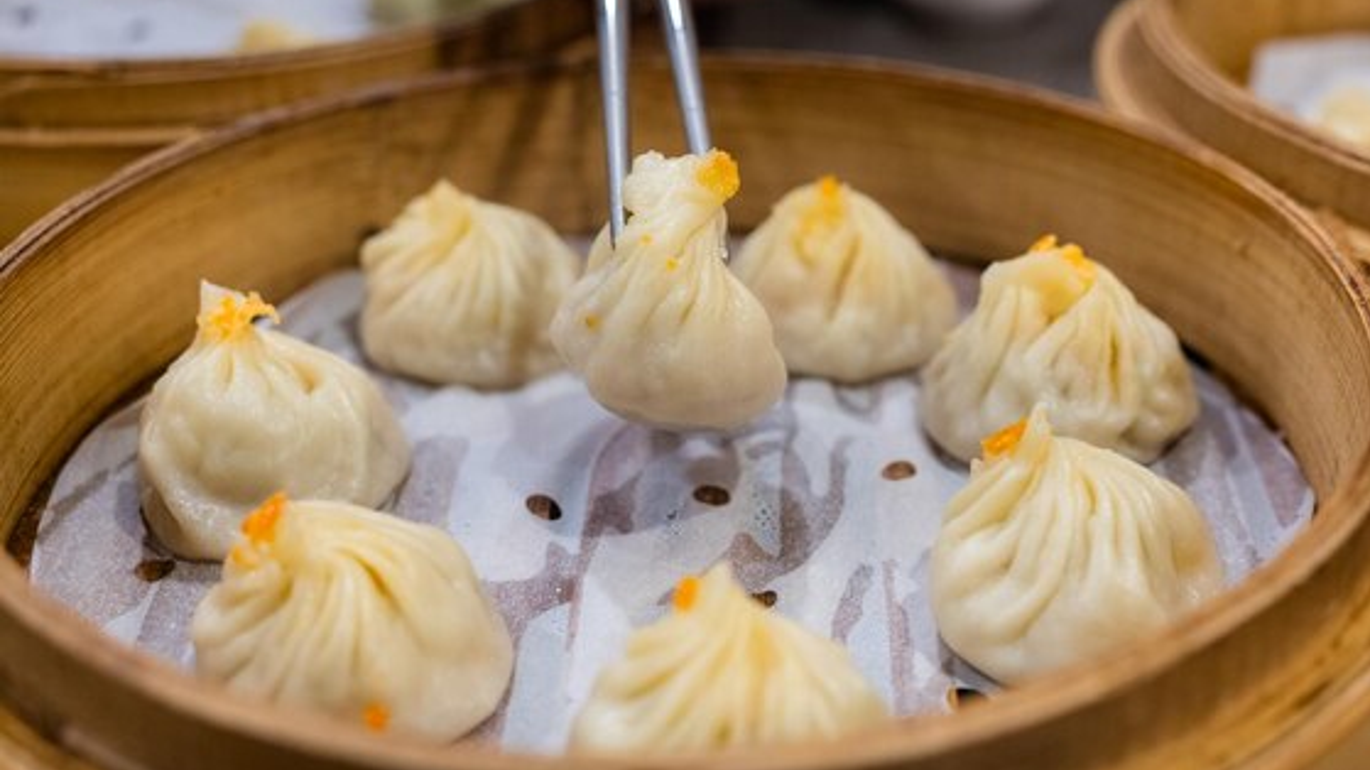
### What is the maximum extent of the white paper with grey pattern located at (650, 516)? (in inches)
8.1

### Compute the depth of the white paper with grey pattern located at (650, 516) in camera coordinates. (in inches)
15.3

